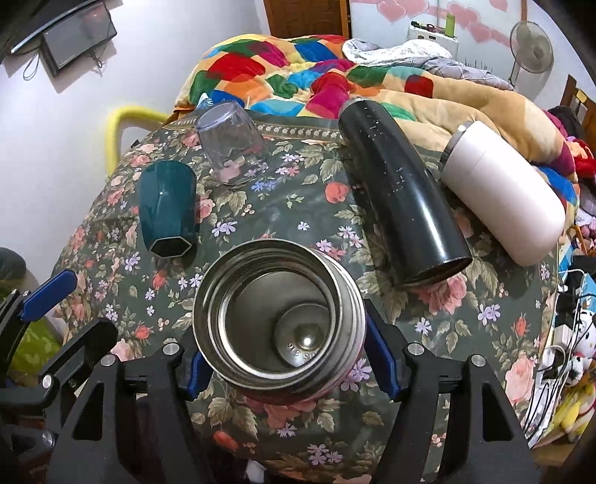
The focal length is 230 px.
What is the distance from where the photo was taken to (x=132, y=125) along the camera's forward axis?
93.9 cm

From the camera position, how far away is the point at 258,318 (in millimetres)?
94

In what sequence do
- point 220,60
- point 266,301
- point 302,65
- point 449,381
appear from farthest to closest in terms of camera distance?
point 302,65
point 220,60
point 266,301
point 449,381

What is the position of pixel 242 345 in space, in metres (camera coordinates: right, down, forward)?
(-0.019, 0.039, 0.084)

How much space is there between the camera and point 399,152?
0.523ft

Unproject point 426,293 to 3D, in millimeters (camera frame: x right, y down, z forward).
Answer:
(112, 39, 163)

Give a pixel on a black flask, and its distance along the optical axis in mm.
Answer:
(399,194), 147 mm

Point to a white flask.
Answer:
(503, 194)

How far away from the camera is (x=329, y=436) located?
4.99 inches

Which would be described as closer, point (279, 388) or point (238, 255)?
point (279, 388)

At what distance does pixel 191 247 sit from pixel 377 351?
0.207 metres

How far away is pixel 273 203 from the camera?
0.755ft

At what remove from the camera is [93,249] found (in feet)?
1.058

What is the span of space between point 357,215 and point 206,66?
70.5 centimetres

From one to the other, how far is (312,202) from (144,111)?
132.7 cm

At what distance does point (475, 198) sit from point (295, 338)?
19.2cm

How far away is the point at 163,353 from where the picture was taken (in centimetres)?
6.9

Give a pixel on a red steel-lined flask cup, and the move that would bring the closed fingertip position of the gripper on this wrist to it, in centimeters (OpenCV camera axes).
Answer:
[279, 328], offset (-0.6, 0.0, -3.0)

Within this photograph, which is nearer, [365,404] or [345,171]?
[365,404]

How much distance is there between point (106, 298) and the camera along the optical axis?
0.218 meters
